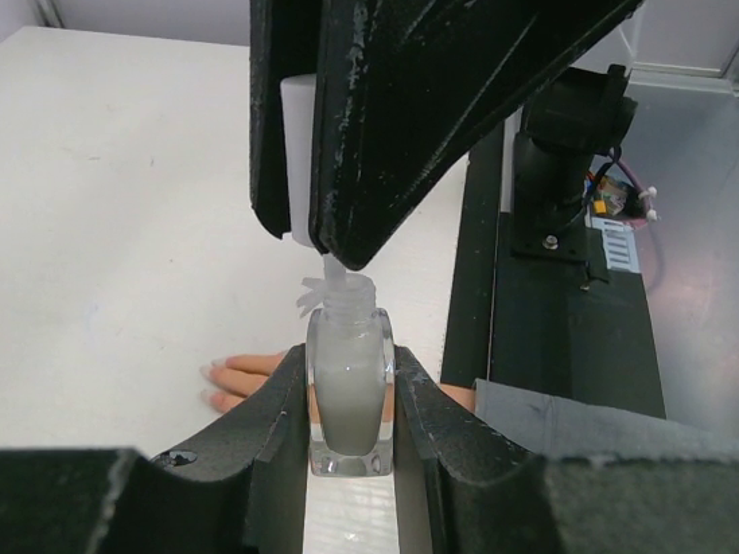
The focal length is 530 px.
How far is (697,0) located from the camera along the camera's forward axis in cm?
66.7

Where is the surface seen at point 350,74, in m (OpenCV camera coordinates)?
(-0.003, -0.031, 0.083)

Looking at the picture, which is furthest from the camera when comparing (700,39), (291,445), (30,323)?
(700,39)

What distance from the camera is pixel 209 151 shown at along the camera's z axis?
1.977 ft

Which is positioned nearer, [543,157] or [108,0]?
[543,157]

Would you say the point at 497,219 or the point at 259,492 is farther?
the point at 497,219

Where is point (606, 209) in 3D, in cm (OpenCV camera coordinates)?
(24.2, -6.9, 54.5)

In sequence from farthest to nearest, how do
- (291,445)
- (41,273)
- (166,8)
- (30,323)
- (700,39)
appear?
(166,8) > (700,39) > (41,273) > (30,323) > (291,445)

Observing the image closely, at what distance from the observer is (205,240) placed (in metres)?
0.509

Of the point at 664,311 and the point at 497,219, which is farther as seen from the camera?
the point at 497,219

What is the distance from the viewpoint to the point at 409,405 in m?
0.103

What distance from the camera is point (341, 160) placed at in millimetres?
88

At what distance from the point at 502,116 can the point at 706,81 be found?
0.773m

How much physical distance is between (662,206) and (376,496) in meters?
0.421

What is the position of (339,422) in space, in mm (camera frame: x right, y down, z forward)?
(-7, 33, 120)

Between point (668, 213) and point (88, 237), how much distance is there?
0.581m

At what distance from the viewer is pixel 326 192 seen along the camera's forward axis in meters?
0.091

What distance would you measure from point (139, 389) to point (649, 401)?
38.9 centimetres

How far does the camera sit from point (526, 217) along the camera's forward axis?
0.523 m

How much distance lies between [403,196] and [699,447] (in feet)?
1.048

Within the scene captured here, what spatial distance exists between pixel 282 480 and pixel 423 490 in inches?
0.87

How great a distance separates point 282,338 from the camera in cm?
43.5

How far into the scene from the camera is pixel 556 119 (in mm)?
445
